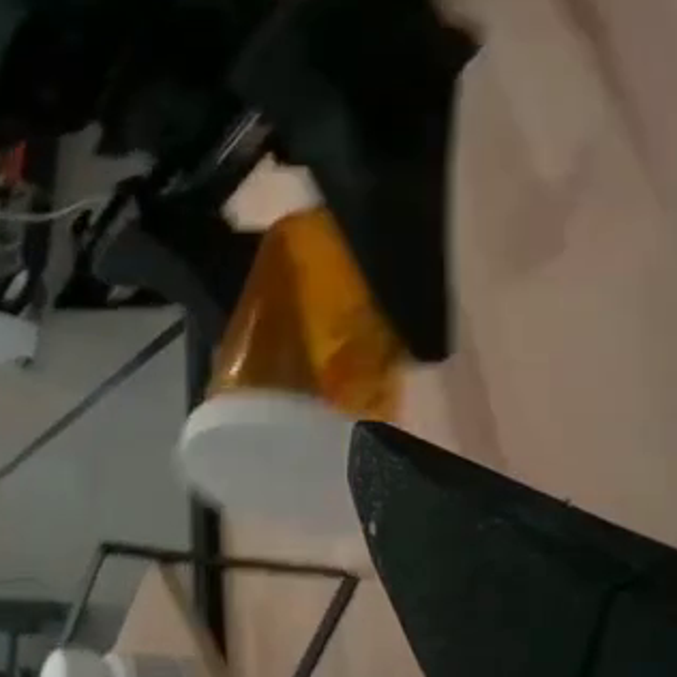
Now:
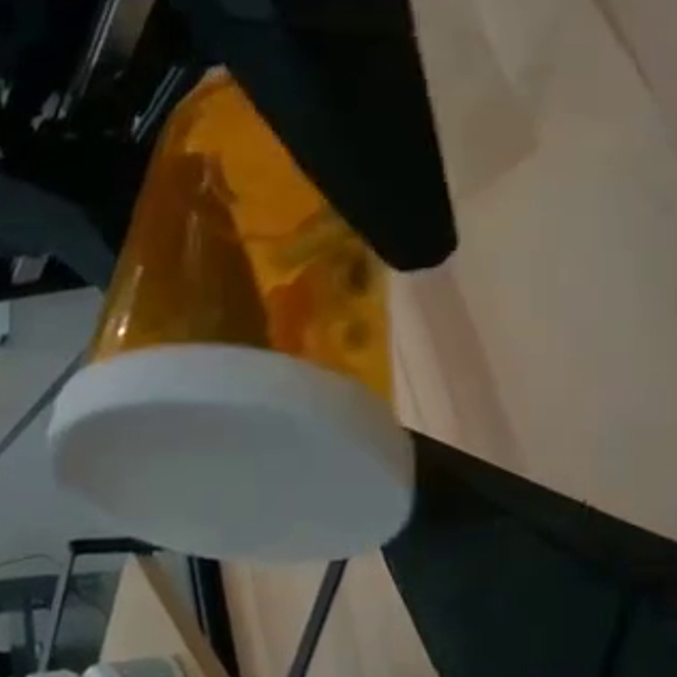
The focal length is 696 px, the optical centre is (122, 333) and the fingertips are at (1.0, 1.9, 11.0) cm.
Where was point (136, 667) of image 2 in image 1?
[149, 661]
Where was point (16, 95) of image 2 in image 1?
[155, 170]
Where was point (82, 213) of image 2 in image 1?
[185, 265]
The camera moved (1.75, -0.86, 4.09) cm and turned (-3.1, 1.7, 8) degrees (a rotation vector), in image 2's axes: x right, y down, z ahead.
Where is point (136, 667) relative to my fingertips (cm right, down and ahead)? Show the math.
Same point in image 1: (149, 661)
Lens distortion: small
Corrected for the turn = (149, 661) rotated by (3.1, -1.7, -8) degrees = (170, 610)
Disparity in y = 610 - 667 = -57 px
Pixels from centre = 610 - 333 = 277 px
Depth = (focal length * move down - pixels from centre * move ahead) / disparity = (696 * (-0.86) - 277 * 4.09) / (-57) = (-598.56 - 1132.93) / (-57) = -1731.49 / (-57) = 30.4 cm
Right of the camera = (x - centre x) * depth / focal length = (136 - 122) * 30.4 / 696 = 0.6 cm
Down from the camera = (y - centre y) * depth / focal length = (667 - 333) * 30.4 / 696 = 14.6 cm
Offset = (right, down, depth) - fingertips = (0.6, 14.6, 30.4) - (1.0, 1.9, 11.0) = (-0.4, 12.7, 19.4) cm
Is that point where the fingertips would close? no
